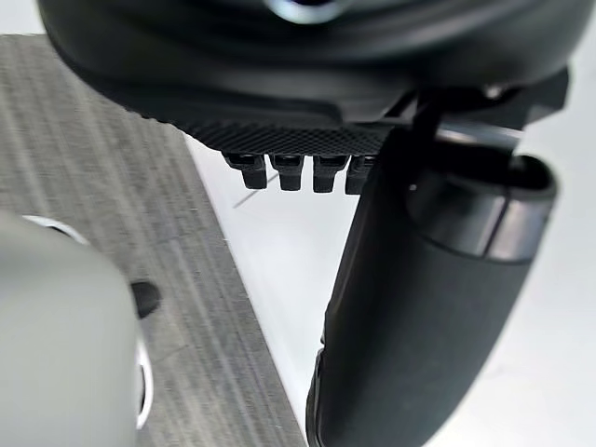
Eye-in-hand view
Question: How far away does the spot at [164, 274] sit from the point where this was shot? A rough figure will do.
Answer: About 56 cm.

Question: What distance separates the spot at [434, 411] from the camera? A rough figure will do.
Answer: Close to 5 cm.

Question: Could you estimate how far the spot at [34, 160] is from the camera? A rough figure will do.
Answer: Roughly 48 cm from the viewpoint.

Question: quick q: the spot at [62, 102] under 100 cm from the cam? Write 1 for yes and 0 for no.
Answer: 1

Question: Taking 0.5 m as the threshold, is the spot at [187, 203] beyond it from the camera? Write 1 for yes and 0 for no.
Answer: 1

